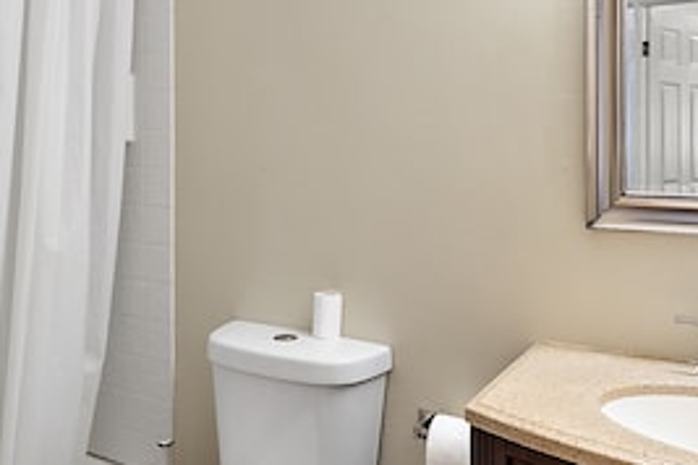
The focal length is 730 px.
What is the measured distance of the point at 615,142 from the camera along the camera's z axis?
1413 millimetres

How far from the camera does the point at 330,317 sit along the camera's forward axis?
1.76m

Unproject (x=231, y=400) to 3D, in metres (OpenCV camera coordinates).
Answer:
(-0.28, 0.39, 1.79)

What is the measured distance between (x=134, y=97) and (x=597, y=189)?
4.31ft

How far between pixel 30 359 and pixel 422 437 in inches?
37.1

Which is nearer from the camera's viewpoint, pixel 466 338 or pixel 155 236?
pixel 466 338

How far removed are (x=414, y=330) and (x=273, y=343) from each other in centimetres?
33

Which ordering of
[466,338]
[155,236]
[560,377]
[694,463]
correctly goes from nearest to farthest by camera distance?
[694,463] → [560,377] → [466,338] → [155,236]

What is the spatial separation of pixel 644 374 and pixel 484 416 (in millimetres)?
358

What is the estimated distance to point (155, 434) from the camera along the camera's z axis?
2156 mm

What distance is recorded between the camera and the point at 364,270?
69.5 inches

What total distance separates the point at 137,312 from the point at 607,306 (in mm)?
1320

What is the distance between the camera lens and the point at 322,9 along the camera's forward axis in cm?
173

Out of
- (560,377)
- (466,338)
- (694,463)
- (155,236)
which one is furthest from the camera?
(155,236)

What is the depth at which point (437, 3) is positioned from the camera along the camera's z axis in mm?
1575

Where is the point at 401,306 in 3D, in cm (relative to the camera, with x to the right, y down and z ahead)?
(12, 16, 172)

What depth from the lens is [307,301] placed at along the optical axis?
186 centimetres

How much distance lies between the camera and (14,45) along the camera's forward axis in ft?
5.39

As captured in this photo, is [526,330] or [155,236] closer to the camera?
[526,330]

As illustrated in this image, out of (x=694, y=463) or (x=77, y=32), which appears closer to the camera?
(x=694, y=463)

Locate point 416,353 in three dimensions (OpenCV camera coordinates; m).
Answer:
(0.16, 0.27, 1.71)

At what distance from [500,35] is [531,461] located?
0.84 m

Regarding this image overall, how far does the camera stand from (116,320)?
7.19 ft
